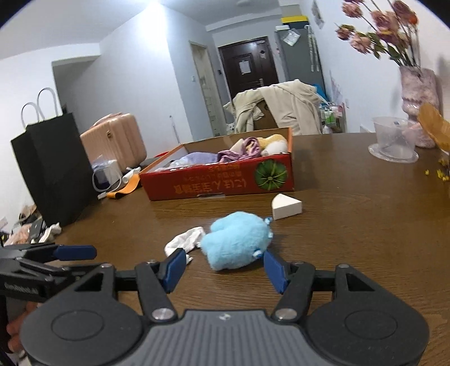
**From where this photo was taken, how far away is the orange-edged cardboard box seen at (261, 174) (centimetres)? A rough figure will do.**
Estimated at 35cm.

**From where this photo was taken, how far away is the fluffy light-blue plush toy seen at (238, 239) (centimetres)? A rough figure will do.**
Estimated at 23cm.

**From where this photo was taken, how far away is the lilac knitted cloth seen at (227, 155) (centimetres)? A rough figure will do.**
Estimated at 49cm.

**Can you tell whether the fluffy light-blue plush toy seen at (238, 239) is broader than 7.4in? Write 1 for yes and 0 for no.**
0

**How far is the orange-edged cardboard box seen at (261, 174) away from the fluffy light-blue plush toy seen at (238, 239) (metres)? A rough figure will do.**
Close to 0.16m.

